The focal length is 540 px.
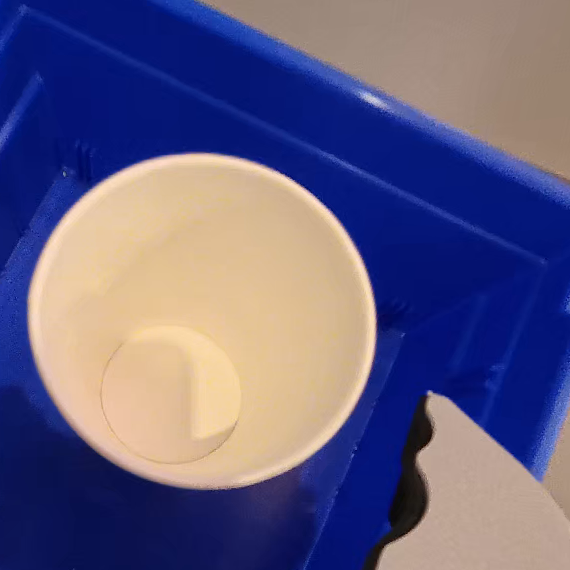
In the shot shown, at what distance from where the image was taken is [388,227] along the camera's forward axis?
22.7 cm

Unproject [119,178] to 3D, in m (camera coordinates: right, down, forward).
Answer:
(-0.044, -0.027, 0.144)

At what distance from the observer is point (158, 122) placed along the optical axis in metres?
0.221

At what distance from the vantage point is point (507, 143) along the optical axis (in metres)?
0.337

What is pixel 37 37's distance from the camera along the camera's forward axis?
20.5cm

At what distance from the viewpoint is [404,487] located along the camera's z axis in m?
0.097

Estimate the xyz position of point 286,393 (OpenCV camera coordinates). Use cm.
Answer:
(0.0, 3.4, 16.8)

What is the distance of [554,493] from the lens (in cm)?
27.3

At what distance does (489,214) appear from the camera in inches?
8.22

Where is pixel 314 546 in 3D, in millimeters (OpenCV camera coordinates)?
(14, 116, 229)

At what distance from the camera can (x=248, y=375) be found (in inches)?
7.67

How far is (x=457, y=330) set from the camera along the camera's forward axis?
236 millimetres

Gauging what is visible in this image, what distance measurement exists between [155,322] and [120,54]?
0.300 feet
